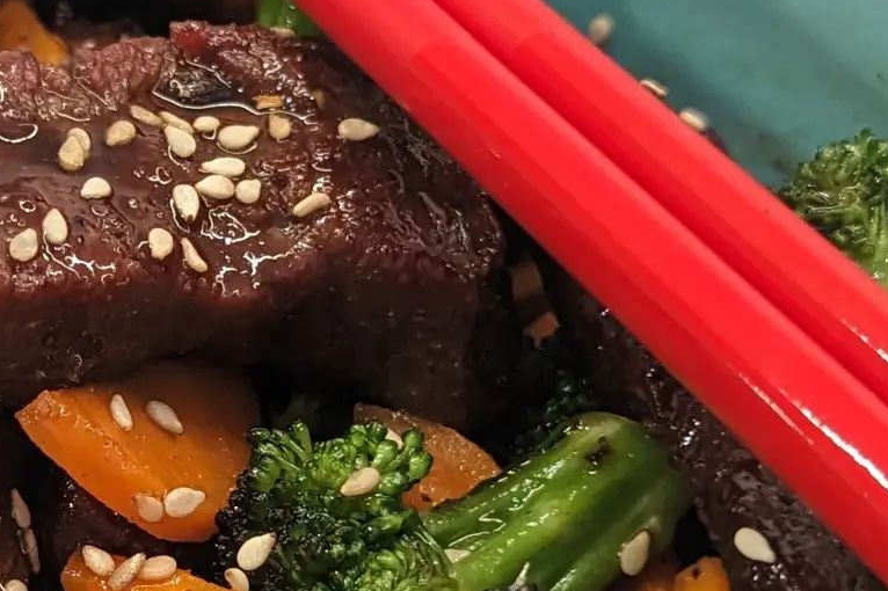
What is the depth value of the broccoli floret at (448, 541)? (Unit: cm) Leave out the unit.
20.6
What's the z-distance of the spot at (479, 269) from the camera? (Unit: cm) Leave out the unit.
21.8
what's the real distance the sliced beef at (42, 238) to the broccoli floret at (448, 541)
(Unit: cm) Leave out the unit.
4.1
